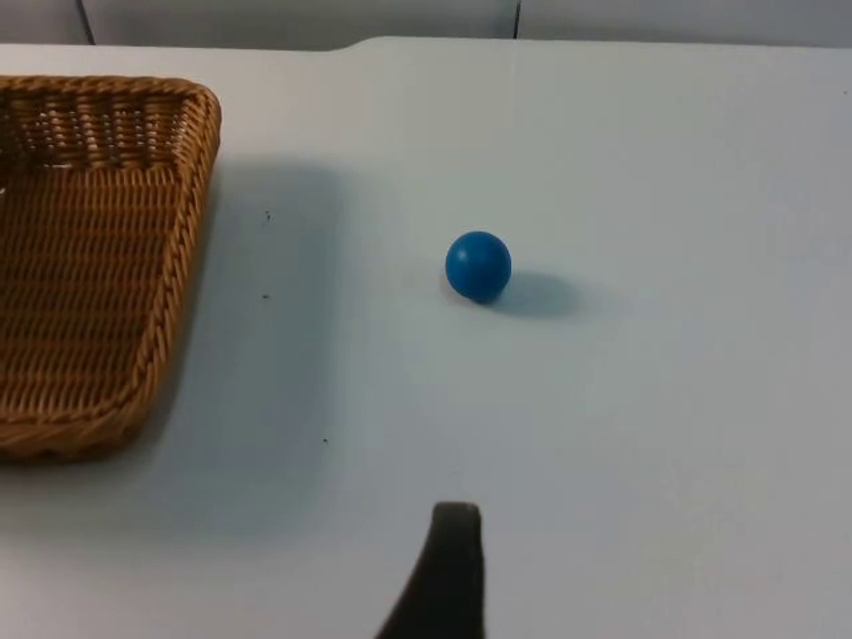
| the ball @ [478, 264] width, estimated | 1.7 inches |
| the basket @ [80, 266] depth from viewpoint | 21.0 inches |
